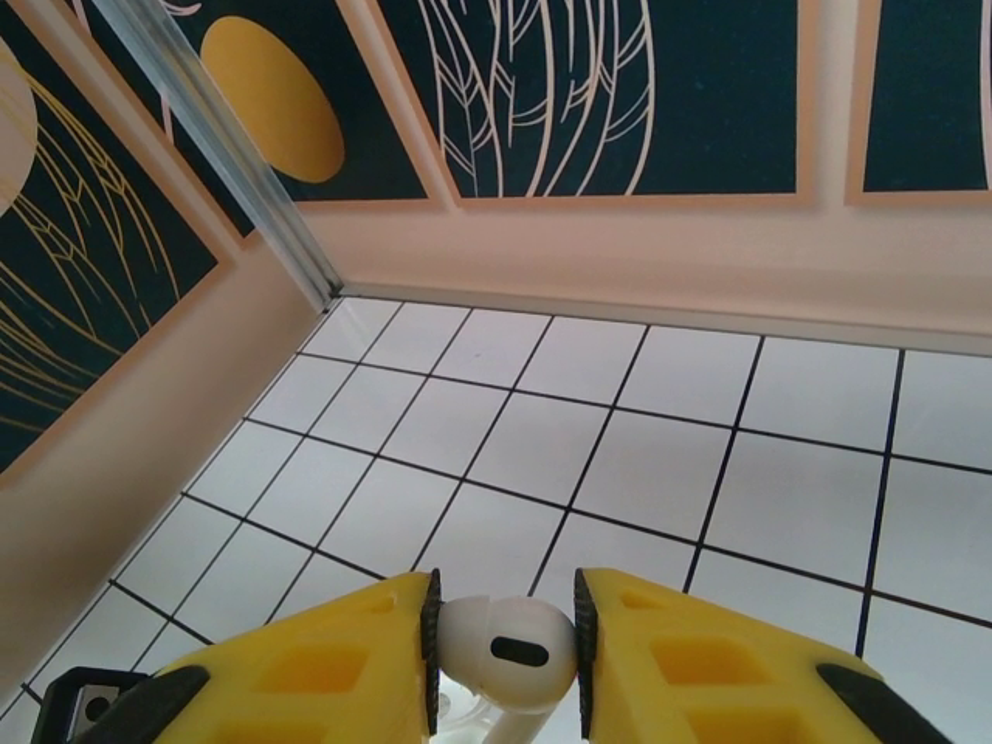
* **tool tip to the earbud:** 0.8cm
